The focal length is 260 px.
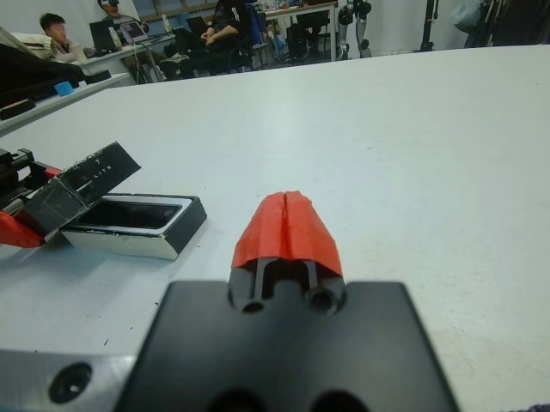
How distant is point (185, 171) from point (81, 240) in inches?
4.53

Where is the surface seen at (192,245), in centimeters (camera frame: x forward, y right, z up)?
(18.7, -6.6, -1.7)

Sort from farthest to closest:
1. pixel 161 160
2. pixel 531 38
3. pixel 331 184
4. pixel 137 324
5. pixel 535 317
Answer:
pixel 531 38 → pixel 161 160 → pixel 331 184 → pixel 137 324 → pixel 535 317

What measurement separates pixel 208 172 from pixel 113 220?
98 mm

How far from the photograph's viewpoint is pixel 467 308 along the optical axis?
0.118 meters

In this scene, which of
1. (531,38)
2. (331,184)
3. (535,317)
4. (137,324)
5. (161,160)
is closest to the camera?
(535,317)

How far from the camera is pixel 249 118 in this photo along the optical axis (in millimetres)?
352

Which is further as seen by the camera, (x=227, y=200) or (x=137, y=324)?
(x=227, y=200)

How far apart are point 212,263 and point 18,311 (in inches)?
5.33

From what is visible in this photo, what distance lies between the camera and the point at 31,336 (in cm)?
15.0

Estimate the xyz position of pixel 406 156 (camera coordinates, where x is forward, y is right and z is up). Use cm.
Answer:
(21.8, 10.4, 5.6)

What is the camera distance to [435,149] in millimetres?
218

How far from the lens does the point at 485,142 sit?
21.3 centimetres

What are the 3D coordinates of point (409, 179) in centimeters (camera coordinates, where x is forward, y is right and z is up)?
(19.4, 9.6, 3.2)

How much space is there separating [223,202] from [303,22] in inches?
101.94

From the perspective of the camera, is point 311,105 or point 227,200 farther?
point 311,105

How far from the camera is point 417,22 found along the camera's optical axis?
7.028ft

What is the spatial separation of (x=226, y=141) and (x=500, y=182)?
0.267 m

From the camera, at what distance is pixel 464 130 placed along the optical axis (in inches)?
9.19

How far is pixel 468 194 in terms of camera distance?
0.564 ft

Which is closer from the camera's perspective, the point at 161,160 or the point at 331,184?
the point at 331,184

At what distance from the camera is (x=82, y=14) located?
2.189 metres

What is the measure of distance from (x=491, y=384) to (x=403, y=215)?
0.323ft
